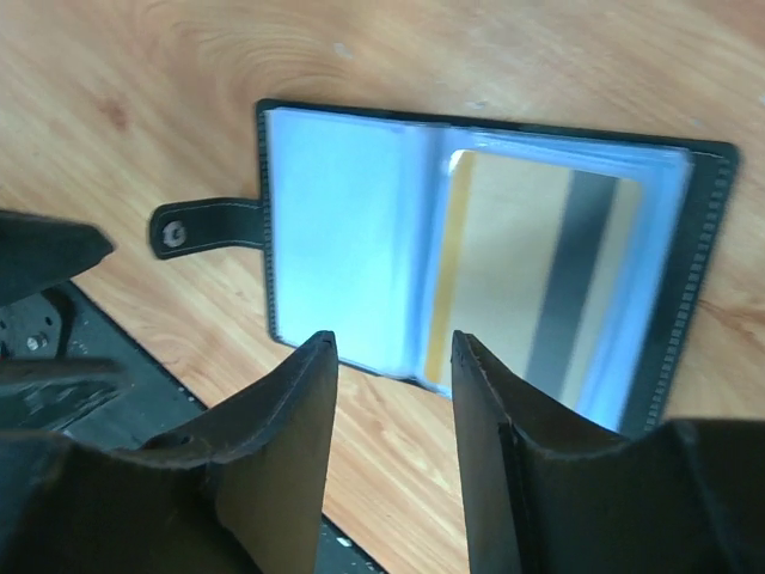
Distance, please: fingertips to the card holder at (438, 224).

About 4.8cm.

